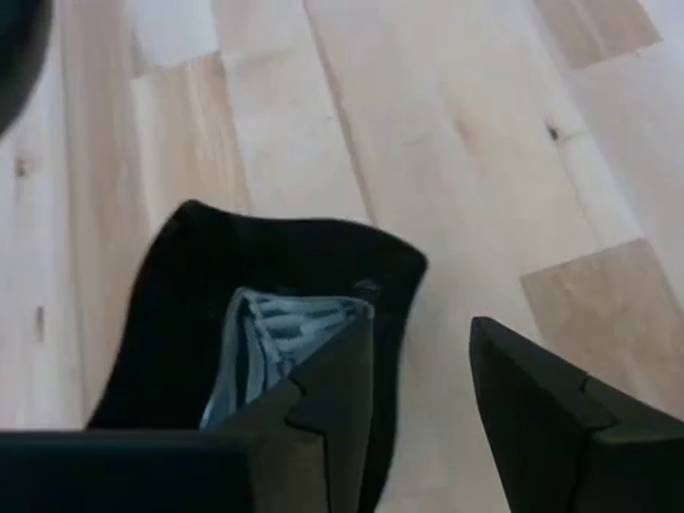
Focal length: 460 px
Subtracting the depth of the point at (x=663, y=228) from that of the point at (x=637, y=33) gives one inch.
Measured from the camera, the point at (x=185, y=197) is eight inches away.
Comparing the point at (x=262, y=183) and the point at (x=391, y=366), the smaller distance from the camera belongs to the point at (x=391, y=366).
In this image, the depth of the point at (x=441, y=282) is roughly six inches.
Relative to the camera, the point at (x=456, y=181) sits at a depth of seven inches.
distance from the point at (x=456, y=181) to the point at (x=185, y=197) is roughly four inches
